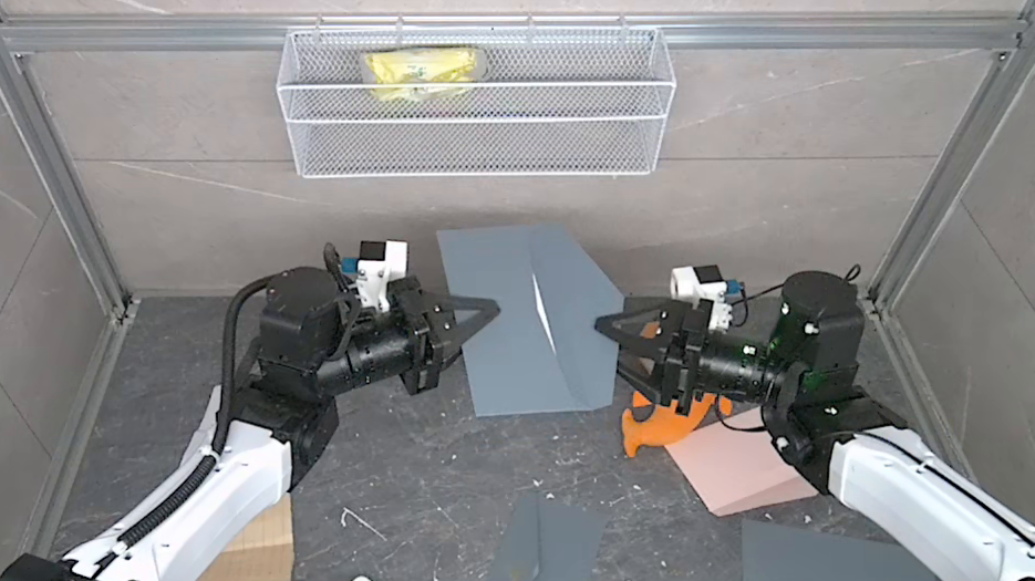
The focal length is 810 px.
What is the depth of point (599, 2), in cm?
92.5
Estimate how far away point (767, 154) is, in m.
1.081
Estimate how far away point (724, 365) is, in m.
0.715
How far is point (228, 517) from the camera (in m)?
0.557
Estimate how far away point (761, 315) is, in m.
1.213
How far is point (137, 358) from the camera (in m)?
1.171
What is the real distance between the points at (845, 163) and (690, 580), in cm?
60.3
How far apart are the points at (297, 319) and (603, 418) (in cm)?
58.7
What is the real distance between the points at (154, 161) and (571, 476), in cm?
69.6
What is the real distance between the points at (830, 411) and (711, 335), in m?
0.125
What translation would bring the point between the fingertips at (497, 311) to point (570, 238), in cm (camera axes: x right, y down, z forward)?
7.6, -7.6, 4.8
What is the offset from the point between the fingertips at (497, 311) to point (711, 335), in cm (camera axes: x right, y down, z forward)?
19.2, 2.4, -3.1
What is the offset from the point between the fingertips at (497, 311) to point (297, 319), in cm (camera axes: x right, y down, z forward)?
-16.0, 1.5, -14.7
